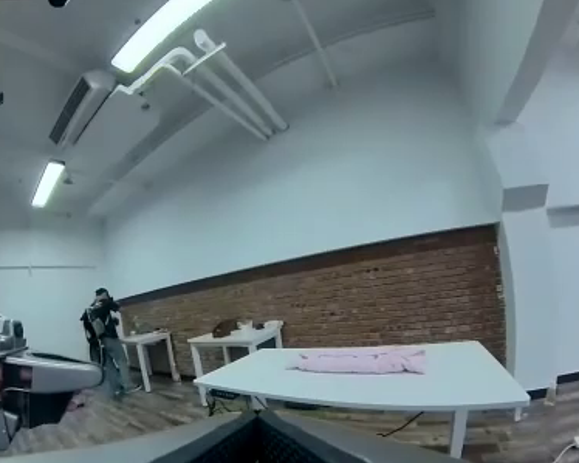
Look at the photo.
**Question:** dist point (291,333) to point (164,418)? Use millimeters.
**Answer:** They're about 1578 mm apart.

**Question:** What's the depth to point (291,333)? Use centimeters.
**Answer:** Maybe 220.8 cm.

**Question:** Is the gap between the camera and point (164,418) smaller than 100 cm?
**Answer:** no

